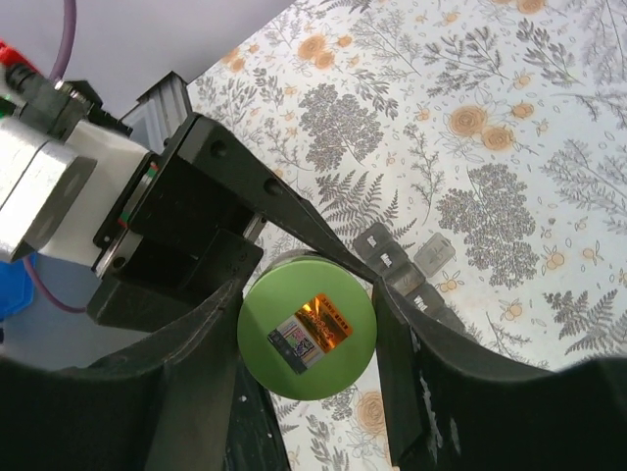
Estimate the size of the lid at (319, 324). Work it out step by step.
Physical size: about 4.8 cm
Edge pixels: (241, 354), (371, 305)
Apparent size = sqrt((371 - 241)^2 + (354 - 305)^2) = 139 px
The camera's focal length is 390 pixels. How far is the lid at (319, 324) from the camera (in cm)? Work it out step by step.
Depth = focal length * physical size / apparent size = 390 * 4.8 / 139 = 13.5 cm
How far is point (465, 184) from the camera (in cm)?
40.7
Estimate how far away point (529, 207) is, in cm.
37.2
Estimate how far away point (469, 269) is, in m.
0.379
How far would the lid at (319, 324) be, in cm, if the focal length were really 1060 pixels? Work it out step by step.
Depth = focal length * physical size / apparent size = 1060 * 4.8 / 139 = 36.6 cm
